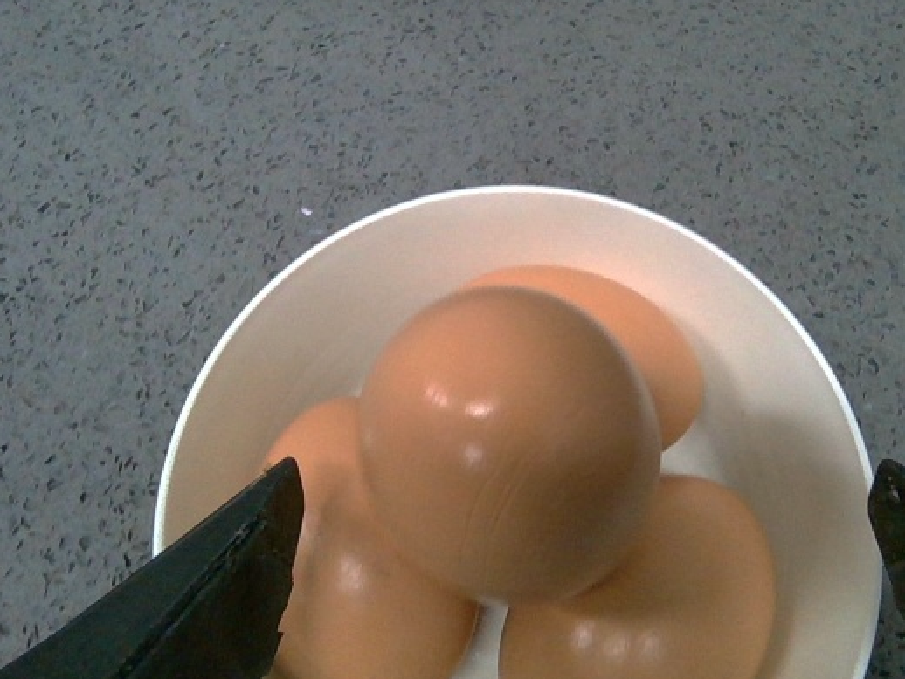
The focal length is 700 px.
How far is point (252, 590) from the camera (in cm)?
8.4
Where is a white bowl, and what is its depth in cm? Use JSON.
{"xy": [773, 435], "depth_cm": 12.6}
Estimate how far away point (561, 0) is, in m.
0.23
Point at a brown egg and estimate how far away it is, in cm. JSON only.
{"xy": [509, 461], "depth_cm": 8.0}
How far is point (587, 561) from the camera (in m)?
0.09
